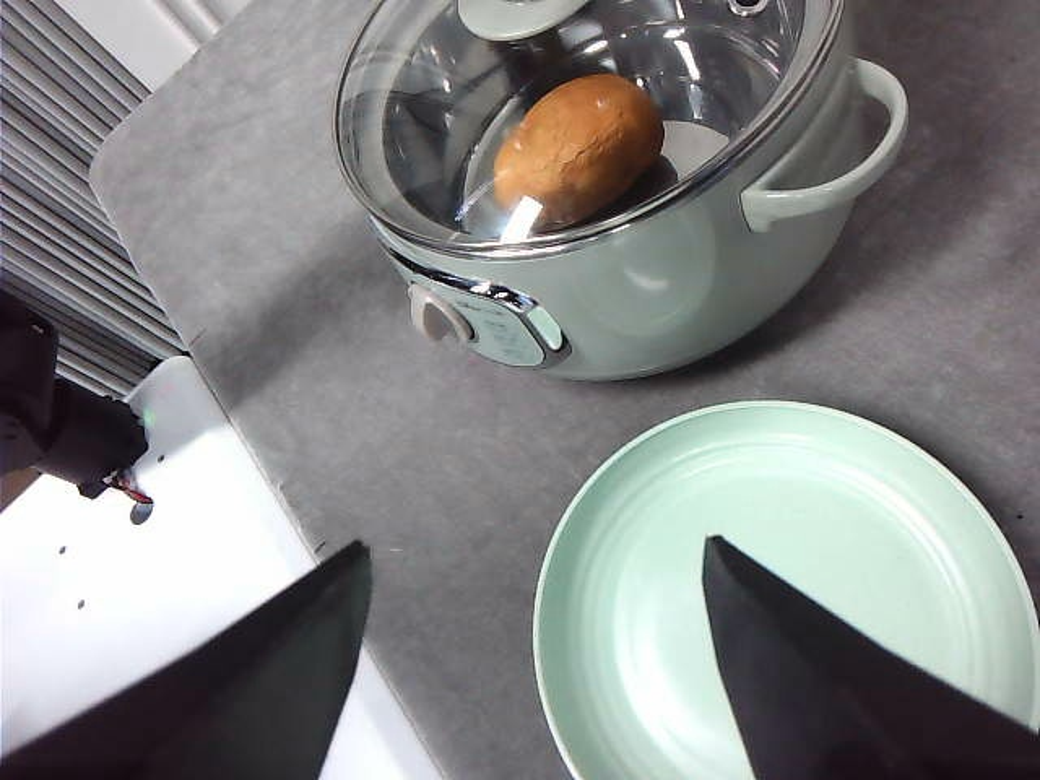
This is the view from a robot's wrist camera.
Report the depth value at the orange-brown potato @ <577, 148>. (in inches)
14.1 inches

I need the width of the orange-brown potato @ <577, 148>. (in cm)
7.5 centimetres

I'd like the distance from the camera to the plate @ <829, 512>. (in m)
0.332 metres

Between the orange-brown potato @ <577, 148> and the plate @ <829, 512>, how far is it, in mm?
207 millimetres

